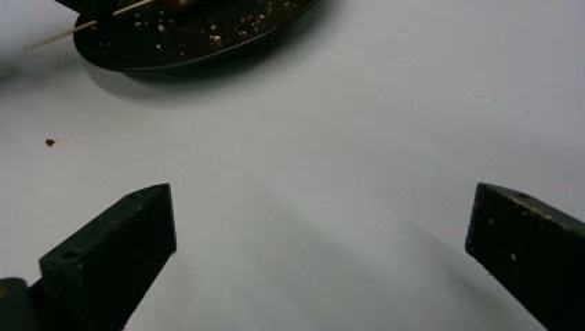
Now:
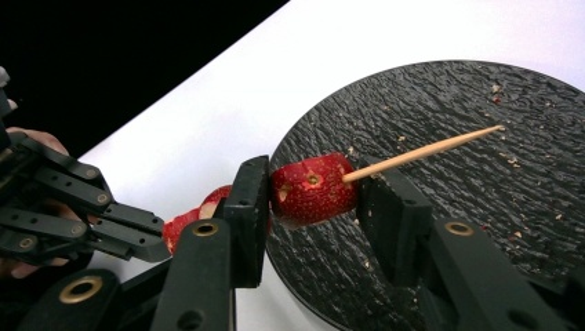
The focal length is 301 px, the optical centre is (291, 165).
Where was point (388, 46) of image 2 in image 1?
out of view
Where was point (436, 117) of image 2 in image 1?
out of view
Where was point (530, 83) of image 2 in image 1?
out of view
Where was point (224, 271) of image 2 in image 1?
on the gripper
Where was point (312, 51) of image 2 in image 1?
out of view
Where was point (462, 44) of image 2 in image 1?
out of view
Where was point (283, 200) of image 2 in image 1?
moved
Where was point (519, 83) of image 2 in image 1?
out of view
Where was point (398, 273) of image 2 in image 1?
on the gripper
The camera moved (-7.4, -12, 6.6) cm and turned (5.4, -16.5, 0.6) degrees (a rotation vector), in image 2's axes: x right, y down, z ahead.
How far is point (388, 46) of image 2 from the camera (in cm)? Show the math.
In image 1: out of view, so can't triangulate
Depth by eye ≈ 31.9 cm
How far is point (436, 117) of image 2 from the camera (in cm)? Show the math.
In image 1: out of view, so can't triangulate
Depth by eye ≈ 21.4 cm
